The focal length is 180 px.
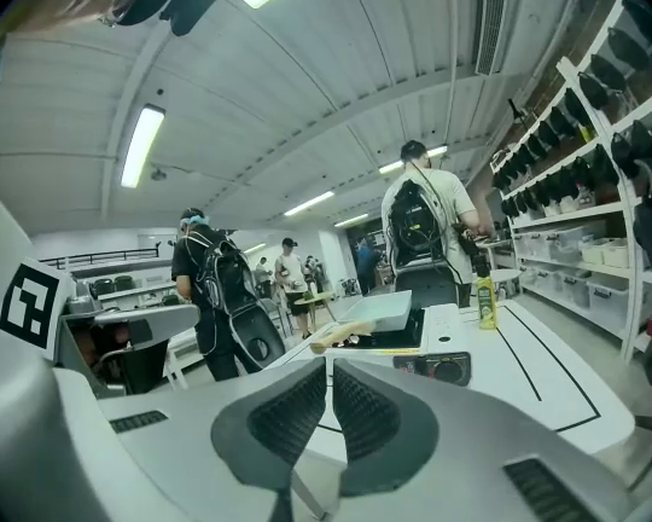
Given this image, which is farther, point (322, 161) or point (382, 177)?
point (382, 177)

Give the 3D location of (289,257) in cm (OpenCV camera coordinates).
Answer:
(-61.1, -5.1, 301.2)

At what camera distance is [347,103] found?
6.197ft

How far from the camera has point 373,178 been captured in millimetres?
3937

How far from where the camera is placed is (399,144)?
117.65 inches

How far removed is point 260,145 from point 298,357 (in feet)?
9.074

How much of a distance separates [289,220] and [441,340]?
497.0 centimetres

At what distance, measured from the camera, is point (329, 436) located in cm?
25.0

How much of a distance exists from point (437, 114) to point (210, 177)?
149.34 inches

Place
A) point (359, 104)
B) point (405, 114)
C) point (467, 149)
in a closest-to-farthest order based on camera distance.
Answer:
point (359, 104)
point (405, 114)
point (467, 149)

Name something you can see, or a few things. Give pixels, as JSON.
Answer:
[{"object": "pan", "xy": [376, 311]}]

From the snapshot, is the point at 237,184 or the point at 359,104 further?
the point at 237,184

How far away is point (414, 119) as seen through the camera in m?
2.289

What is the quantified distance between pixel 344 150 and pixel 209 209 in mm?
2932

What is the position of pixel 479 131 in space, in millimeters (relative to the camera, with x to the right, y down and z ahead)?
(3040, -2621, 2546)

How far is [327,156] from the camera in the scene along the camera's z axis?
9.890ft

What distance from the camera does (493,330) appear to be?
0.393m

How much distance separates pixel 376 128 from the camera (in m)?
2.475
